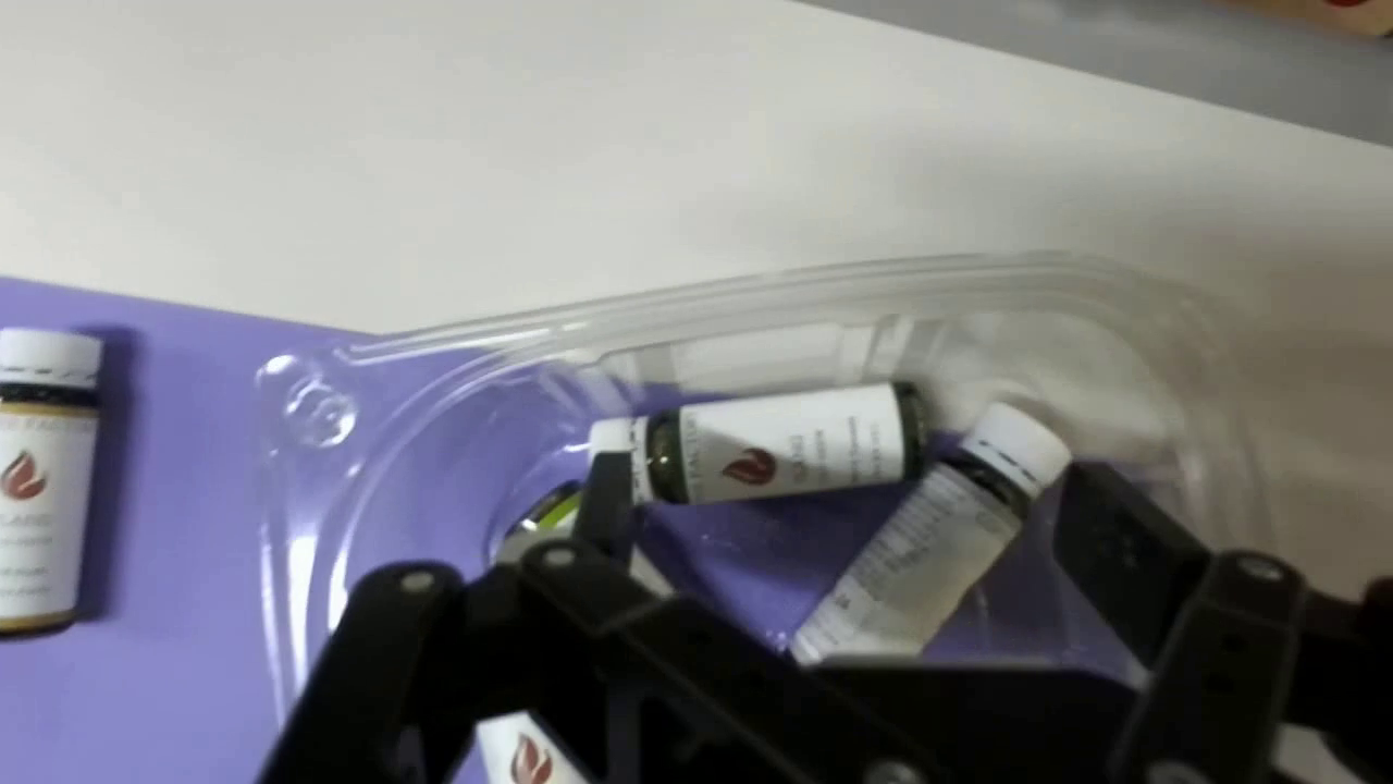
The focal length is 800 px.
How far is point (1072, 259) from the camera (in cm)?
20.6
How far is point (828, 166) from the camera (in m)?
0.213
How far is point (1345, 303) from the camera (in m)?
0.200
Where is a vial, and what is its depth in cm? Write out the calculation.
Location: (50, 360)
Endpoints: (50, 332), (50, 629)
Apparent size = 629 - 332 = 297 px
Physical size: about 7.9 cm
Depth = focal length * physical size / apparent size = 800 * 7.9 / 297 = 21.3 cm
